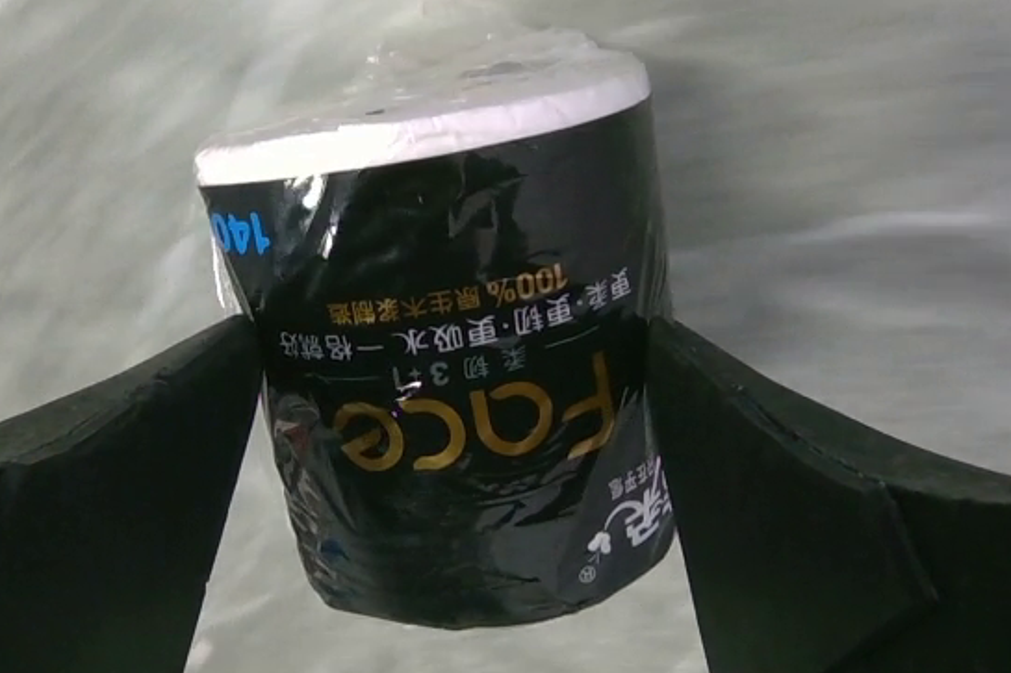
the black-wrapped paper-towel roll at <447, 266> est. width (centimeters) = 8.5
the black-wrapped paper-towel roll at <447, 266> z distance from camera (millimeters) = 127
